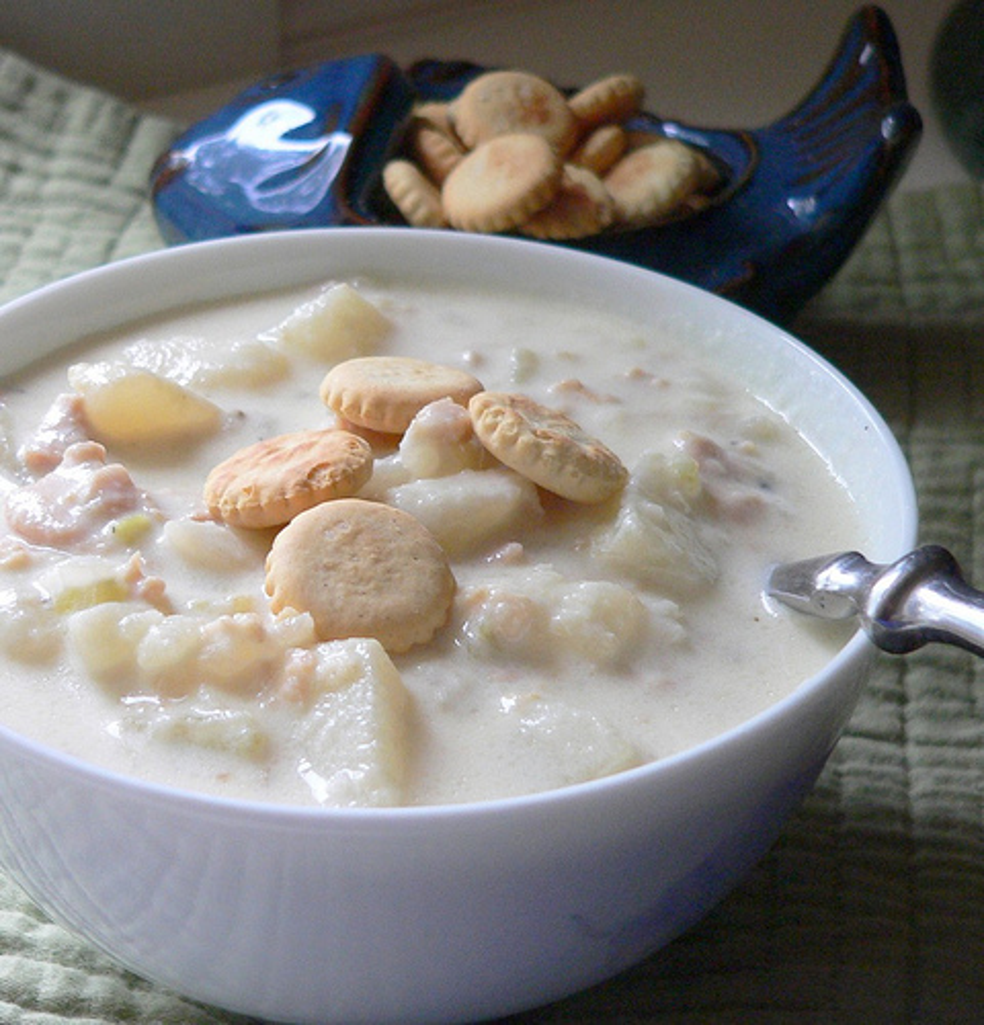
Relative to the camera, the point at (671, 232) is deeper than the point at (234, 603) by 12.9cm.
The distance from the bacon bit at (730, 478) to the potato chunk at (353, 724) is 8.1cm.
Of the bacon bit at (730, 478) and the potato chunk at (353, 724), the shallower in depth is the potato chunk.
